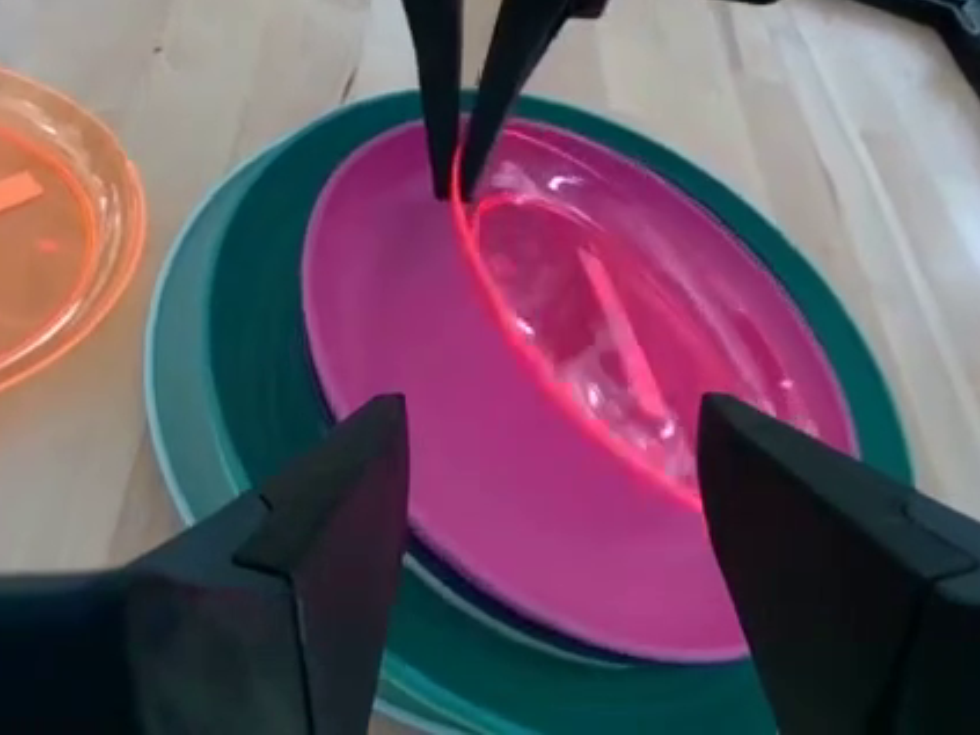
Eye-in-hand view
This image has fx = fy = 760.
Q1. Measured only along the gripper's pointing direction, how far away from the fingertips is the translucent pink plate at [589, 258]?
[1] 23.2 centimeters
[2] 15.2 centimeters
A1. [2]

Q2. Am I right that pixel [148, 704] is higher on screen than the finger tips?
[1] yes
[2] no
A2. [2]

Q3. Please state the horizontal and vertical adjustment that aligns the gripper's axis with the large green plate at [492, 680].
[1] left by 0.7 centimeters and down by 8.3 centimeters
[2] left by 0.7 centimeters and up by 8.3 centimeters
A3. [1]

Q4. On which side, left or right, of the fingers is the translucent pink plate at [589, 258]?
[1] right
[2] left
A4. [1]

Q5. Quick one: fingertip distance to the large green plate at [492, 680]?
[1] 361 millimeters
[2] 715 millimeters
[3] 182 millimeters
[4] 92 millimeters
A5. [4]

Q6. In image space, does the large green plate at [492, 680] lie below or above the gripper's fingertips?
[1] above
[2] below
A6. [2]

